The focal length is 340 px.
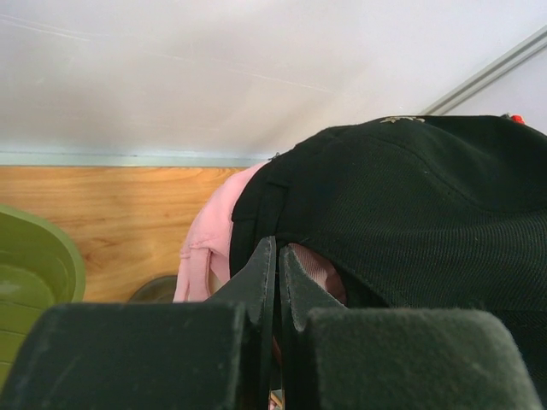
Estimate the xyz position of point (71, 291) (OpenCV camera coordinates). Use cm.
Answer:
(-21.5, 8.7, 34.1)

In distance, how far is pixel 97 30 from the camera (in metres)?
0.368

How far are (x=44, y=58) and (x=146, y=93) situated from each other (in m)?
0.128

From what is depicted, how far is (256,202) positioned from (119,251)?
43.7 cm

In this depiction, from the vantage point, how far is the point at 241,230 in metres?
0.169

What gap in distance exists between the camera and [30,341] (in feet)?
0.106

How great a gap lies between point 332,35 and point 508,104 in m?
0.459

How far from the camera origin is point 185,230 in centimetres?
60.7

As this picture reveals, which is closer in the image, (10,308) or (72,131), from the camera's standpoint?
(10,308)

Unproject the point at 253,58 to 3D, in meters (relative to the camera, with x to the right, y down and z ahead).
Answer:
(-0.037, -0.217, 0.482)

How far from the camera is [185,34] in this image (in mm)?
409

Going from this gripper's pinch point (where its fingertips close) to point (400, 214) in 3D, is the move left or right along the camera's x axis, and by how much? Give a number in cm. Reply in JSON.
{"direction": "right", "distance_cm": 5.4}

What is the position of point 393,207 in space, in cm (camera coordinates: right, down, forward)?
(5.1, 0.0, 14.9)

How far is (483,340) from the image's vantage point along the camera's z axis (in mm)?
32

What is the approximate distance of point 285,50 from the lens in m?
0.488

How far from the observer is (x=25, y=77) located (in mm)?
396

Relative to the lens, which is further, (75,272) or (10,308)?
(10,308)

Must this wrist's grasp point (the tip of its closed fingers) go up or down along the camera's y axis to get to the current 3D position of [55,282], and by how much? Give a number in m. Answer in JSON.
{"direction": "down", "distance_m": 0.075}

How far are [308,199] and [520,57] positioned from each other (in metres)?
0.751

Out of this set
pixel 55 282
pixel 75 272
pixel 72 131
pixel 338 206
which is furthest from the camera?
pixel 72 131

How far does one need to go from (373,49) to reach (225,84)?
25.1 cm

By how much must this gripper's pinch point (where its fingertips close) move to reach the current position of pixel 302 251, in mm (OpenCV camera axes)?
(12, 1, 3)

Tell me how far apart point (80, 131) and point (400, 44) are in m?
0.537

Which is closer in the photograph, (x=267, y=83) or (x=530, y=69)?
(x=267, y=83)

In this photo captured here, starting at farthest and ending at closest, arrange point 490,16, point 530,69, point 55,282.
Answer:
point 530,69 → point 490,16 → point 55,282

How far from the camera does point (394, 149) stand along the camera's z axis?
16.1 centimetres

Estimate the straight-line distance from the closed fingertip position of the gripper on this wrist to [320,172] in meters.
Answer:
0.045
